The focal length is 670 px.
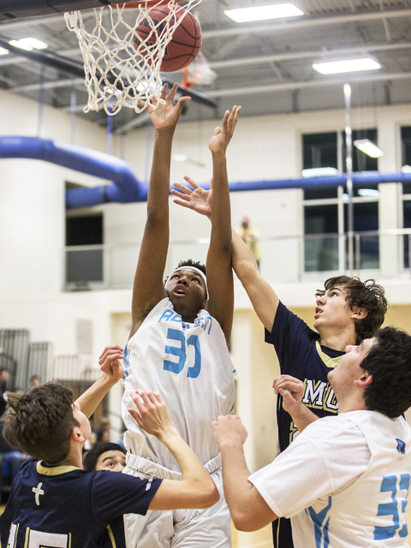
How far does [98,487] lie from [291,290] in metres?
10.3

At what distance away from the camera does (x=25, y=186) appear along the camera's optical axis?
14.4 meters

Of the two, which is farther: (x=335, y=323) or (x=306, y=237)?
(x=306, y=237)

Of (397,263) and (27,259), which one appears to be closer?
(397,263)

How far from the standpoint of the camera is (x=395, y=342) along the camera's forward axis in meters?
2.19

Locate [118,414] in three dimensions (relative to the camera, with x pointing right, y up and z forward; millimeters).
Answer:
(-1789, -2900, 13695)

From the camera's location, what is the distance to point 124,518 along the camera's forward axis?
2533 mm

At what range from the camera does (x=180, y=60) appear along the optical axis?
3666mm

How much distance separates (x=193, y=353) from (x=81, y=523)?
0.92m

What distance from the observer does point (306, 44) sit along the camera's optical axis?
13.0 metres

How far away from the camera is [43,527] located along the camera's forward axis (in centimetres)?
221

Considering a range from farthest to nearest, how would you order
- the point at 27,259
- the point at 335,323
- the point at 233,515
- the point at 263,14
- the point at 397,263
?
the point at 27,259 → the point at 397,263 → the point at 263,14 → the point at 335,323 → the point at 233,515

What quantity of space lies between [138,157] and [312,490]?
15670 mm

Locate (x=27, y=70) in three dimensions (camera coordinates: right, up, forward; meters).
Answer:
(-3.74, 4.28, 14.00)

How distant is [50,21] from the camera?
11641 millimetres

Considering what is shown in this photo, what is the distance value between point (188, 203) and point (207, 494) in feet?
5.26

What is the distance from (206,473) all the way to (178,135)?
1515cm

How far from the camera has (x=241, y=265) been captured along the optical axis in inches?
125

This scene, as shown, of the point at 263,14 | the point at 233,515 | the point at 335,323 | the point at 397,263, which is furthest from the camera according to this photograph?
the point at 397,263

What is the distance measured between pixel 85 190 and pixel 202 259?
12.8 ft

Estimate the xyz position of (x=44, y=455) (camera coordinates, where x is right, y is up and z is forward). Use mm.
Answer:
(-546, -616, 2264)

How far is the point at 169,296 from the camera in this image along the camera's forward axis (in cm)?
315

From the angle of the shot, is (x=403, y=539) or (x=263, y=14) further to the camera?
(x=263, y=14)
